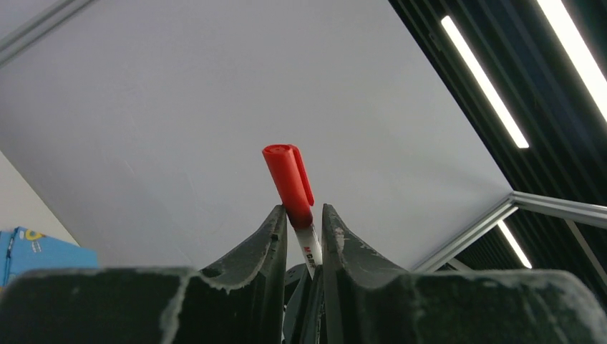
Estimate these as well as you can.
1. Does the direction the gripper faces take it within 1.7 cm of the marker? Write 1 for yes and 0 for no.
0
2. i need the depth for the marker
About 12.2 cm.
